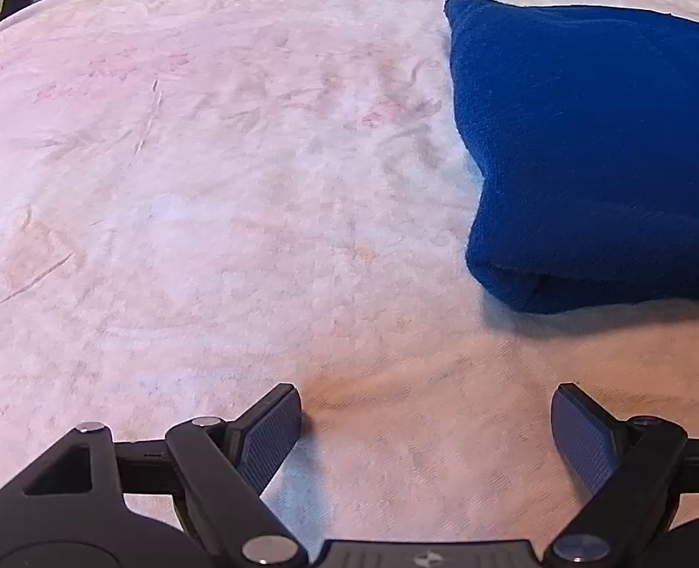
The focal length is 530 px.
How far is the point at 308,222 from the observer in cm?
22.9

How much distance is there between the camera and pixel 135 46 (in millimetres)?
415

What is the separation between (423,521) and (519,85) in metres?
0.191

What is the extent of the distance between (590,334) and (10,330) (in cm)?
23.8

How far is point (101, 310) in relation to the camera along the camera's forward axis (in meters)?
0.206

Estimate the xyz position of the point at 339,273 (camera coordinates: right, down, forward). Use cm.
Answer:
(-0.4, -0.4, 20.6)

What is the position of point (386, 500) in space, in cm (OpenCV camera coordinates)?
(0.9, 6.2, 14.3)

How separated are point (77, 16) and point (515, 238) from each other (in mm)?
626

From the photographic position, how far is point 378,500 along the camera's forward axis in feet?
0.471

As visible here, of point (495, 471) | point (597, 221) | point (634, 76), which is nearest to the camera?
point (495, 471)

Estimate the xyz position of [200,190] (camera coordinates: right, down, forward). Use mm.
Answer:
(-75, -45, 254)

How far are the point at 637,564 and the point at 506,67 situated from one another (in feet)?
0.786

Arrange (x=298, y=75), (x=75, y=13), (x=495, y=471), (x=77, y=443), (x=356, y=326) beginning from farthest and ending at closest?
(x=75, y=13) → (x=298, y=75) → (x=356, y=326) → (x=495, y=471) → (x=77, y=443)

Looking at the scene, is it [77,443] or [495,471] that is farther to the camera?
[495,471]

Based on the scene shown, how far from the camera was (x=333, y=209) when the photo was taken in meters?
0.233

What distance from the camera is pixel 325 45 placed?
1.203ft

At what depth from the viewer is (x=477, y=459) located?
0.487ft

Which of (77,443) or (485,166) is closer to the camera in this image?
(77,443)

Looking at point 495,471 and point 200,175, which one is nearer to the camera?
point 495,471

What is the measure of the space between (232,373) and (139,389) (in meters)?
0.036

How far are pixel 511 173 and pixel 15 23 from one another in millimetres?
734

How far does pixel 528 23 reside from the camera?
0.878ft

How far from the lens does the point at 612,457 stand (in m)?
0.093
